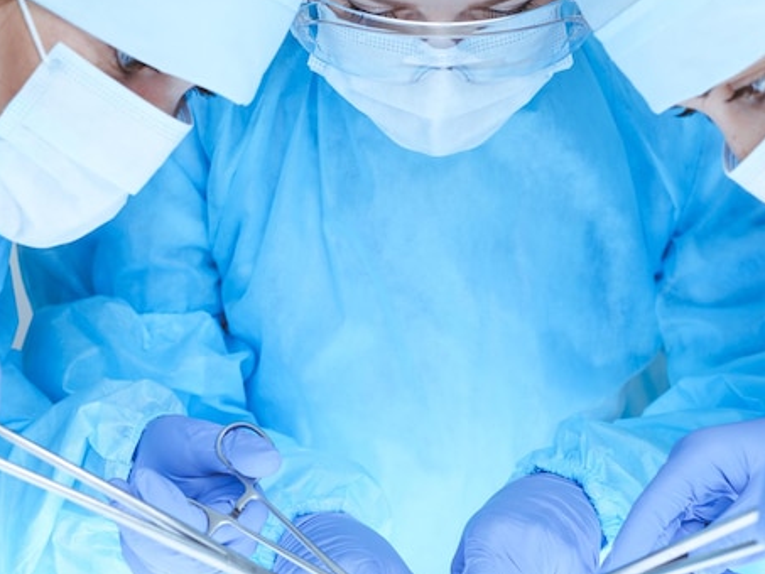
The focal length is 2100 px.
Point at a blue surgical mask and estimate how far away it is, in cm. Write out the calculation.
Position in the image: (438, 68)
Edge pixels: (309, 64), (566, 68)
Span in pixels = sqrt((566 - 309)^2 + (68 - 64)^2) = 257 px
True span: about 15.0 cm
Distance from the camera = focal length * true span / span in pixels = 2100 * 15.0 / 257 = 122.6 cm
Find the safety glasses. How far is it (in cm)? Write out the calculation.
Position in the image: (439, 43)
Edge pixels: (298, 39), (581, 43)
Span in pixels = sqrt((581 - 298)^2 + (43 - 39)^2) = 283 px
True span: about 16.4 cm
Distance from the camera = focal length * true span / span in pixels = 2100 * 16.4 / 283 = 121.7 cm
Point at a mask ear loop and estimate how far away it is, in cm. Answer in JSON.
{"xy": [31, 26], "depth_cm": 113.5}
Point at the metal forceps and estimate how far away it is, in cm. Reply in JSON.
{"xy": [681, 568], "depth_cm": 98.3}
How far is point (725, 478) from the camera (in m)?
1.189
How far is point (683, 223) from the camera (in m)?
1.378
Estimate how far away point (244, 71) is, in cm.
116.0
